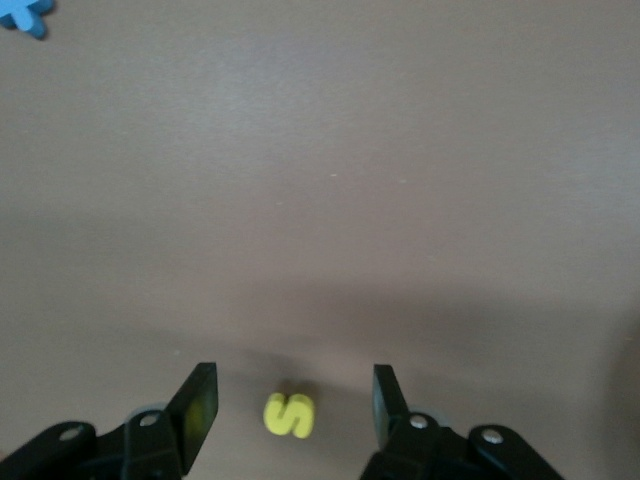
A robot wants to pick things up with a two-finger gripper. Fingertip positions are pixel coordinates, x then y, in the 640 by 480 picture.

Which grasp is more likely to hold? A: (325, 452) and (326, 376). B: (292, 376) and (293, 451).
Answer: B

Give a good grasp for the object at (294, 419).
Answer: [[248, 408], [332, 417]]

